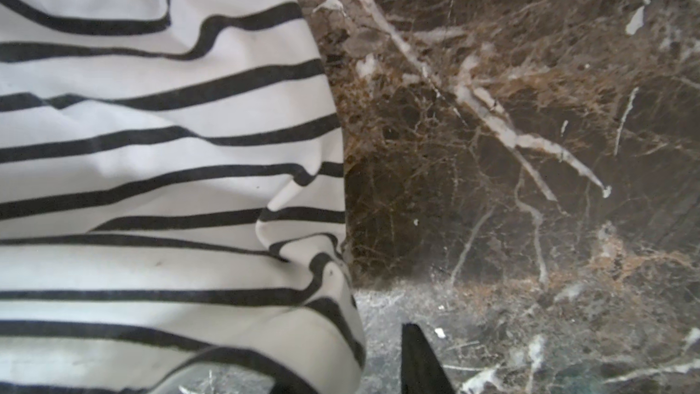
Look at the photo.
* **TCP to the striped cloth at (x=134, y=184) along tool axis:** 41 millimeters
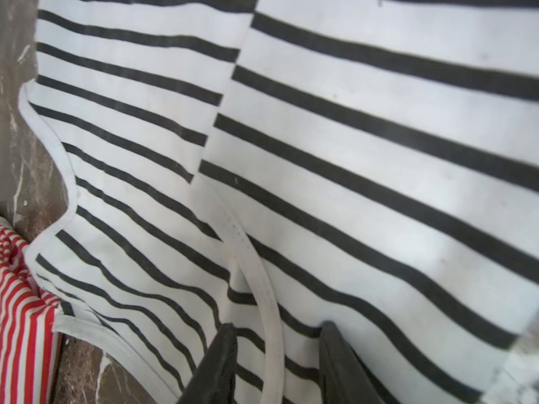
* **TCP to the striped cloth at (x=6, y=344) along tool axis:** 62 millimeters
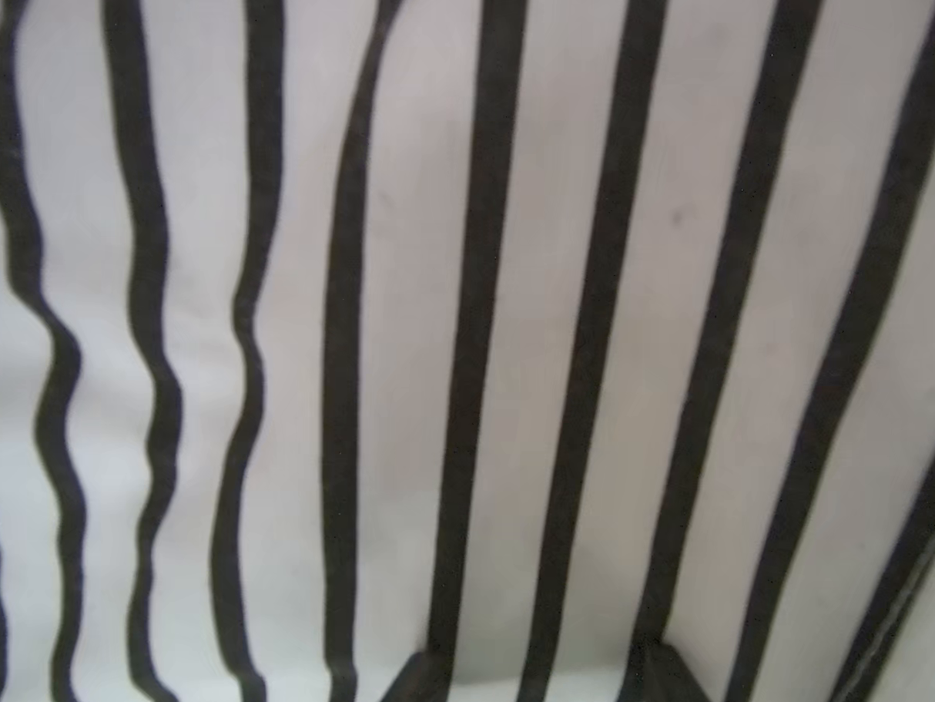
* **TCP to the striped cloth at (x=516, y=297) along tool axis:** 14 millimeters
